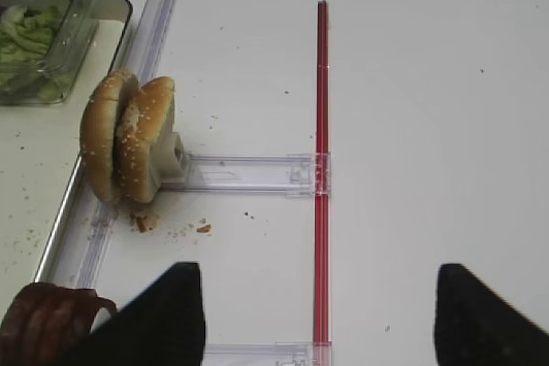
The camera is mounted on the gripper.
In which lateral direction, left or right, does the patties at (44,328) sit relative to the gripper? left
find the forward offset of the patties at (44,328) from the fingertips along the gripper's pointing direction
In inches, please. 4.5
Give the up/down error between the gripper's forward axis and the patties at (44,328), measured in the wrist camera view. In inches, please. Count down as positive. 4.0
